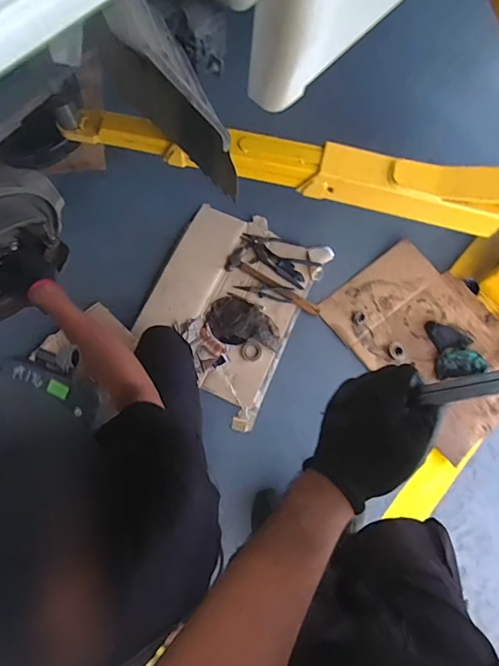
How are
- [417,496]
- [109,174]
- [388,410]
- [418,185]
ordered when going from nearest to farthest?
[388,410], [418,185], [417,496], [109,174]

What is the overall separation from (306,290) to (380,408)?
1.088 m

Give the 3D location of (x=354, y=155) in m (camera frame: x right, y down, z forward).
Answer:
(0.259, -0.437, 1.076)

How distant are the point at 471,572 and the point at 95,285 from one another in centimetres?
155.5

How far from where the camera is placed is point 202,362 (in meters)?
1.364

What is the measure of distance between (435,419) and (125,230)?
147.3 cm

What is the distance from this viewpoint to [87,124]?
120.4 cm

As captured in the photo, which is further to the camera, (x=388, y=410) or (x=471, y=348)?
(x=471, y=348)

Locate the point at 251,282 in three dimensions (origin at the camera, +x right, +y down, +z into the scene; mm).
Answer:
(8, -166, 1445)

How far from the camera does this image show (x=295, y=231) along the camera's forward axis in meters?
1.506

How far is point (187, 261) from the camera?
4.851 feet

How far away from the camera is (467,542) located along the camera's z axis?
4.374ft

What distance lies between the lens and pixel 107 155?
1568 millimetres

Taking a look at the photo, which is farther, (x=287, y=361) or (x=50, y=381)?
(x=287, y=361)

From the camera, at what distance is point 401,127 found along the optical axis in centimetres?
182.4

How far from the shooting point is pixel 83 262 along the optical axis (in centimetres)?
165.5

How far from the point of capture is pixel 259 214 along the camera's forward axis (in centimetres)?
150.6

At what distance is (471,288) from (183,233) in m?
0.995

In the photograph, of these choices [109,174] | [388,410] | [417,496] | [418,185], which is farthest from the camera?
[109,174]

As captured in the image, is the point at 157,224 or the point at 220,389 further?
the point at 157,224

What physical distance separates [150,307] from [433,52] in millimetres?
1360

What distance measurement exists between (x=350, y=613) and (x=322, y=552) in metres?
0.330

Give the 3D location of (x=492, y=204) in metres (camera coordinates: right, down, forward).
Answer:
(0.595, -0.315, 1.067)
